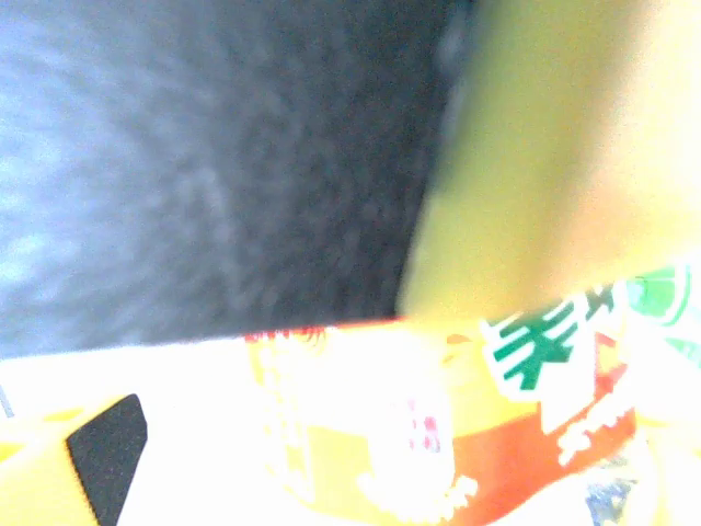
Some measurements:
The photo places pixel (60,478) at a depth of 7.0 centimeters.
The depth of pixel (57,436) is 7.1 centimeters.
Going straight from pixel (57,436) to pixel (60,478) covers 0.7 centimeters.
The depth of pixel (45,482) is 6.7 centimeters.
